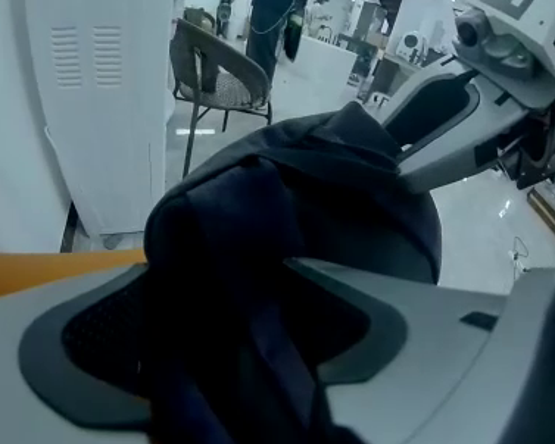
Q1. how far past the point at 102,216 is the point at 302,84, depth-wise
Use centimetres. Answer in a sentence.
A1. The point at 302,84 is farther by 228.1 centimeters.

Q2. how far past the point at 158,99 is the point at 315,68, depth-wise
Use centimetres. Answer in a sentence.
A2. The point at 315,68 is farther by 263.1 centimeters.

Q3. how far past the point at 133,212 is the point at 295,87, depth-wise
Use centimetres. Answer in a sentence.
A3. The point at 295,87 is farther by 202.5 centimeters.

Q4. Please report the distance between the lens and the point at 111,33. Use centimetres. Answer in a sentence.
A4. The camera is 21.7 centimeters from the point at 111,33.

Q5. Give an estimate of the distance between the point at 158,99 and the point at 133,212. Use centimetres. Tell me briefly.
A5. Straight line: 40.2 centimeters.

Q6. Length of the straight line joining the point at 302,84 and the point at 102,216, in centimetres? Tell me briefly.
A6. approx 314.1 centimeters

